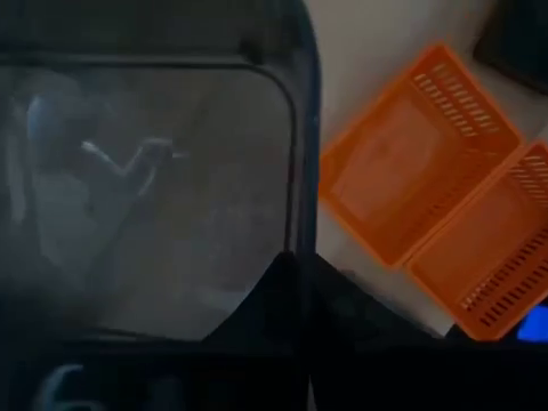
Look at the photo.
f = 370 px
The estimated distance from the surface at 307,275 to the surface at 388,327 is 2.7 cm.
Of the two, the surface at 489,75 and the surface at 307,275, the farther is the surface at 489,75.
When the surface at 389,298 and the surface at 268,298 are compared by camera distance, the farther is the surface at 389,298.
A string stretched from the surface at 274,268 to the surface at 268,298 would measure 1.8 cm.
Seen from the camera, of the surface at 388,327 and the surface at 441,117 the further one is the surface at 441,117.
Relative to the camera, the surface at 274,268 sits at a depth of 9.1 cm.
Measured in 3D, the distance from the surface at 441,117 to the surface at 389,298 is 18.4 cm.
